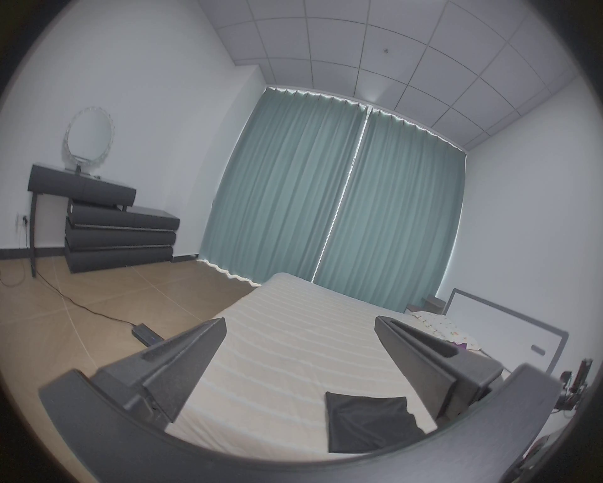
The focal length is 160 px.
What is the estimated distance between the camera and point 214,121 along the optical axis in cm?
158.1

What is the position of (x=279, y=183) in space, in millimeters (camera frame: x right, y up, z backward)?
(-270, 750, -1999)

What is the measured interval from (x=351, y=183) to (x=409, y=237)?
0.976 metres

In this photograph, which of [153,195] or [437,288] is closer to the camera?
[153,195]

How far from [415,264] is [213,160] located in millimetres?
2887

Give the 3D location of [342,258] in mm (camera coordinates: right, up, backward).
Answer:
(504, -194, -1922)

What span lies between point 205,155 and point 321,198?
4.955 ft

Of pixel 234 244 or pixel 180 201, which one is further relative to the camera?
pixel 234 244

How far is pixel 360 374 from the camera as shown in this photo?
1.676 feet

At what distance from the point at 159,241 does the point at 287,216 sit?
5.022 feet

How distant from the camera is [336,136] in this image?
188.4cm

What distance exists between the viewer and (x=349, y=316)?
1.082 metres

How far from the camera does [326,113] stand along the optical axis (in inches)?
74.46

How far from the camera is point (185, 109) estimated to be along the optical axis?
1.275 m

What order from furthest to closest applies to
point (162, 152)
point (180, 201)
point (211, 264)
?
point (211, 264) → point (180, 201) → point (162, 152)

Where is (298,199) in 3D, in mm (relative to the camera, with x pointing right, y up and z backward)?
(-25, 524, -1970)

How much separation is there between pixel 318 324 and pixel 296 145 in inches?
81.26

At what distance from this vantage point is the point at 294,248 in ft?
6.550

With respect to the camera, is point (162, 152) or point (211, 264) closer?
point (162, 152)

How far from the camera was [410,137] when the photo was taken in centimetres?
175.0

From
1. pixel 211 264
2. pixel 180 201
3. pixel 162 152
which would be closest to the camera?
pixel 162 152

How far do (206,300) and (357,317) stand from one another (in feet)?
4.240

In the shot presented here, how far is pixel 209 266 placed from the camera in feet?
6.976
